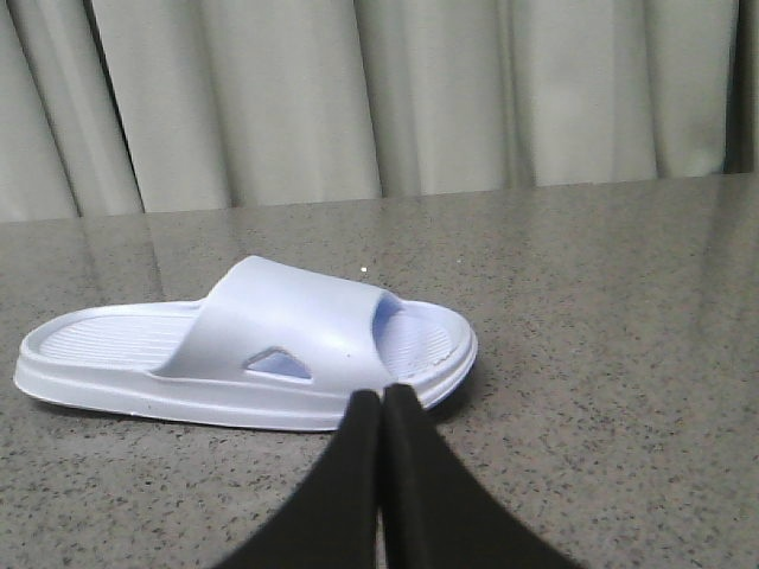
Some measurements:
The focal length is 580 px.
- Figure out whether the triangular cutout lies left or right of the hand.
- left
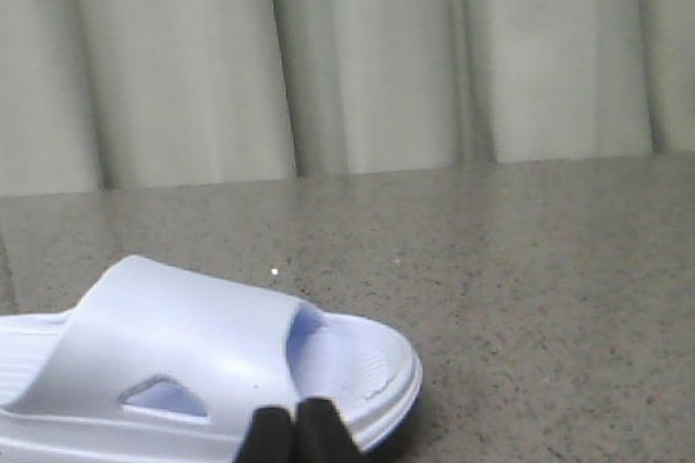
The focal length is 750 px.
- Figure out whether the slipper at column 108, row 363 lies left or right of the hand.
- left
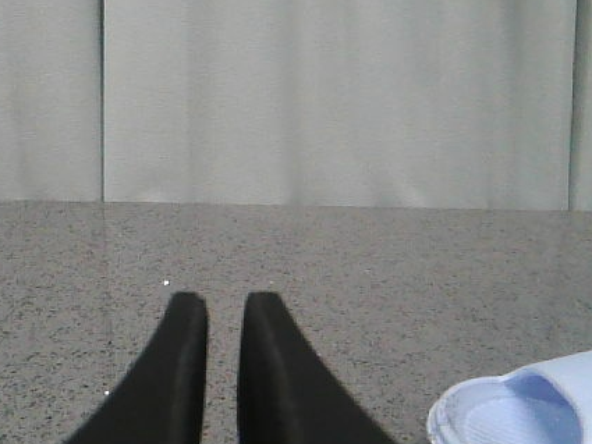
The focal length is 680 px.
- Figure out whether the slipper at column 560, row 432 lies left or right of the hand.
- right
